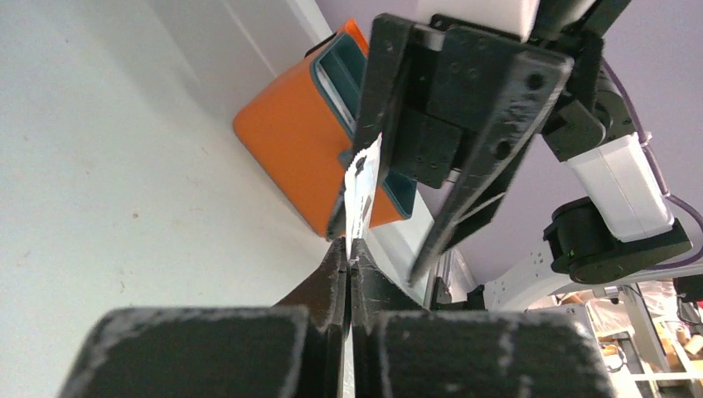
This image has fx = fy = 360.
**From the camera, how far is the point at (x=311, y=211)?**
about 0.46 m

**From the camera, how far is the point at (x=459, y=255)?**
about 0.98 m

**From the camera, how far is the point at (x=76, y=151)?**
about 0.27 m

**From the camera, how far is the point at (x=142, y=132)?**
about 0.32 m

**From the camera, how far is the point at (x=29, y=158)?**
about 0.24 m

